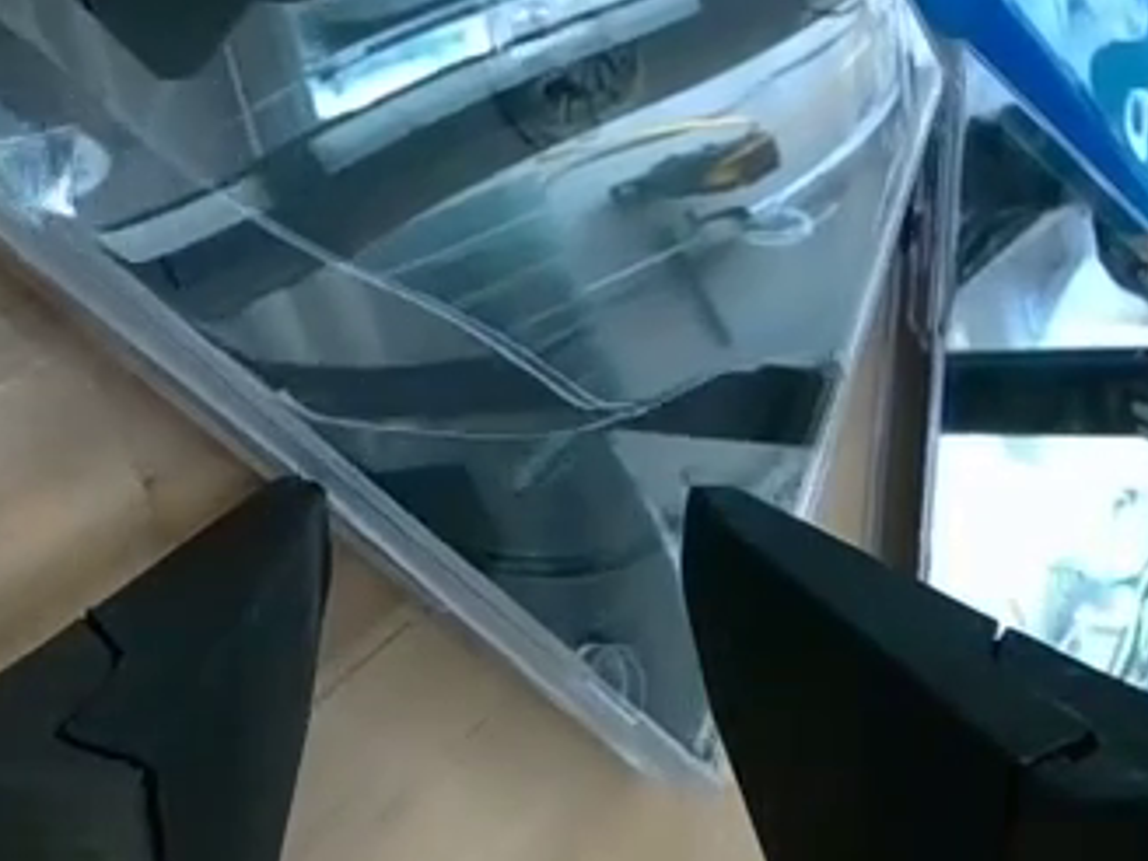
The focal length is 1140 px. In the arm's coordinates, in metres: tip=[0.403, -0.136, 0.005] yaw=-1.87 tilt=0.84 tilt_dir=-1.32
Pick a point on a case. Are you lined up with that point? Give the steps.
Case: pixel (365, 15)
Where the gripper would land if lowered vertically: (519, 539)
Error right in the picture ≈ -0.016 m
Error up in the picture ≈ 0.048 m
Picture right, in the arm's axes = (cos(yaw), sin(yaw)) = (cos(-1.87), sin(-1.87)) = (-0.295, -0.956)
Picture up, in the arm's axes = (-sin(yaw), cos(yaw)) = (0.956, -0.295)
Move = error right · picture right + error up · picture up = -0.016 · (-0.295, -0.956) + 0.048 · (0.956, -0.295) = (0.051, 0.001) m
Goal = tip + move = (0.403, -0.136) + (0.051, 0.001) = (0.454, -0.135) m
Distance to move = √(0.051² + 0.001²) = 0.051 m
Lined up (within 0.02 m)? 0.051 ≥ 0.02, so no
